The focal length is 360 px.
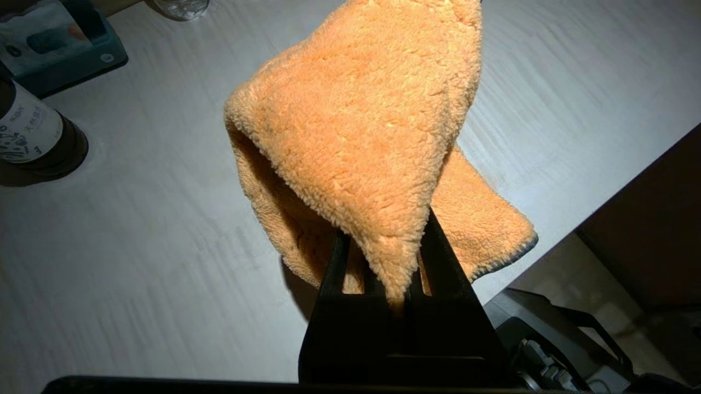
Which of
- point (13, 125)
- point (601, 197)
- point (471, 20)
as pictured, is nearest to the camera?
point (471, 20)

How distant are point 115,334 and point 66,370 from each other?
0.152 feet

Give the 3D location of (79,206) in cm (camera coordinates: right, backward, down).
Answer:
(-27.7, -35.8, 0.5)

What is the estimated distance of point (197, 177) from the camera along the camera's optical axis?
37.1 centimetres

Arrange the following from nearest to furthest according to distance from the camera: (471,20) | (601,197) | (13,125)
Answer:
(471,20) < (13,125) < (601,197)

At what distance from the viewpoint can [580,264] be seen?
1.13 meters

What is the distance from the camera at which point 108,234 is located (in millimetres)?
349

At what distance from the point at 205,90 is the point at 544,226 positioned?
0.40 m

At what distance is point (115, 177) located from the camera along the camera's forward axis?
36.9cm

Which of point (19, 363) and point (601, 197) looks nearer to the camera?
point (19, 363)

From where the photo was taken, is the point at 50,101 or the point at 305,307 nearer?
the point at 305,307

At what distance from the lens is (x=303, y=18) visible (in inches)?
17.51

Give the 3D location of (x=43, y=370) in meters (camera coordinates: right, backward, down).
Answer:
(-0.269, -0.308, 0.148)

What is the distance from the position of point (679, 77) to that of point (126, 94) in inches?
25.81

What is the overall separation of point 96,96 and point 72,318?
24.3 centimetres

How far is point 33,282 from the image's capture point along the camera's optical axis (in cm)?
33.2

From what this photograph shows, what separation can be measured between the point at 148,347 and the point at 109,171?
0.610 ft

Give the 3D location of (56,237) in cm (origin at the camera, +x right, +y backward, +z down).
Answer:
(-29.1, -34.7, 3.6)

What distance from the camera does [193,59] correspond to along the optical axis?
0.42m

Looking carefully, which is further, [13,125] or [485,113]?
[485,113]

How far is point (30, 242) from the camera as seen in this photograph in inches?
13.58

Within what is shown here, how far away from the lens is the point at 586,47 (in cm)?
43.9

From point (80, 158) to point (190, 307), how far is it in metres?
0.20
